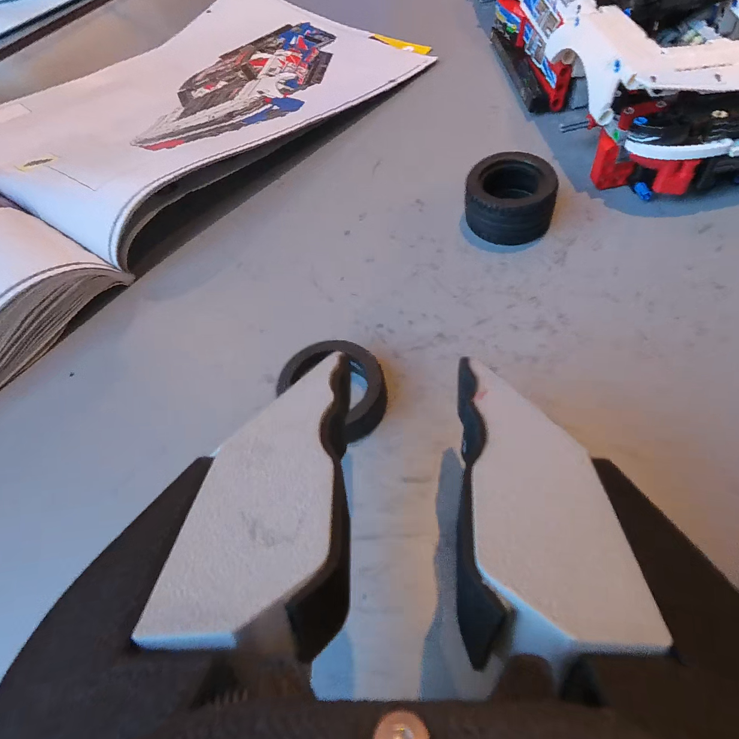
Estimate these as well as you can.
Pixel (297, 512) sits 0.081 metres from the camera.
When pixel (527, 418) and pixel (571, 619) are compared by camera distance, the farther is pixel (527, 418).
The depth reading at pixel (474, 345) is 0.207 metres.
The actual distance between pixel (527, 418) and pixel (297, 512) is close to 0.053 metres.
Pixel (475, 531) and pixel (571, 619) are 0.019 metres apart.
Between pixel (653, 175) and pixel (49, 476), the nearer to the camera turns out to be pixel (49, 476).
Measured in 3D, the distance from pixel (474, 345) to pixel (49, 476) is 0.181 metres.
